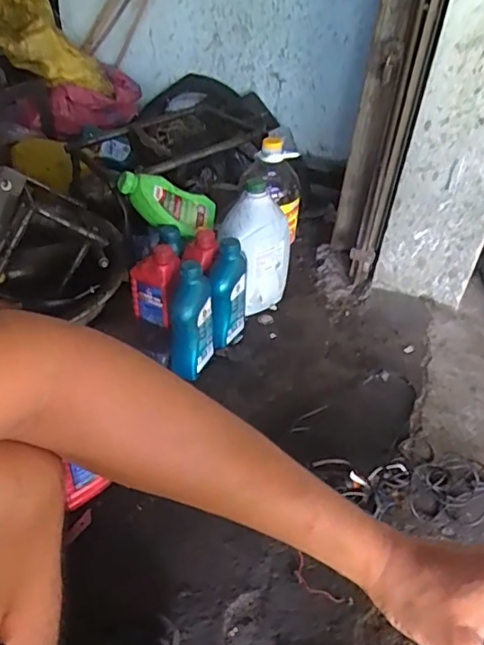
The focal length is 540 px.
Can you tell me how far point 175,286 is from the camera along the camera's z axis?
1.087m

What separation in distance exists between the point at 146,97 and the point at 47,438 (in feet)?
5.859

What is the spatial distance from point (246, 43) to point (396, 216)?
2.761 feet

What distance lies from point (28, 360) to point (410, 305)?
3.907 feet

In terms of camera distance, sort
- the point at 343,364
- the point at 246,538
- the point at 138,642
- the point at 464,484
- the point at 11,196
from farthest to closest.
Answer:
the point at 343,364 → the point at 11,196 → the point at 464,484 → the point at 246,538 → the point at 138,642

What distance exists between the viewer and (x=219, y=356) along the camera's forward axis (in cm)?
118.5

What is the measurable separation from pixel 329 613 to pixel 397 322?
0.713m

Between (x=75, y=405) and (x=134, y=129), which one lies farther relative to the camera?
(x=134, y=129)

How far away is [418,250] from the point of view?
131.8 centimetres

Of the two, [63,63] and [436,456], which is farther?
[63,63]

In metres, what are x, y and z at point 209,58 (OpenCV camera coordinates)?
(-0.110, -0.866, 1.812)

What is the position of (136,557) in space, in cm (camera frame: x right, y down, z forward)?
(-16.1, 35.7, 80.2)

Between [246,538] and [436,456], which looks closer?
[246,538]

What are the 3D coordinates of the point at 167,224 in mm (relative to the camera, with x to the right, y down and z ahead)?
(-161, -211, 1170)

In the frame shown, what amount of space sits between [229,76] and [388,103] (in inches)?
32.28

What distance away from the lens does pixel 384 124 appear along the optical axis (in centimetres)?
122.9

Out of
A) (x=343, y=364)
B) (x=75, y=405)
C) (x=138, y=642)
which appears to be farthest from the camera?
(x=343, y=364)

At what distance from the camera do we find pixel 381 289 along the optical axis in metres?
1.398

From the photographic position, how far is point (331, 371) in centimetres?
115.3

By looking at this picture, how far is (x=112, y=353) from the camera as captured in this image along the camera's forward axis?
325mm

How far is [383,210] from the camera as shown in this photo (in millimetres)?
1305

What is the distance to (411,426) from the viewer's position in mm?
1024

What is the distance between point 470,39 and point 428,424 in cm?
72.0
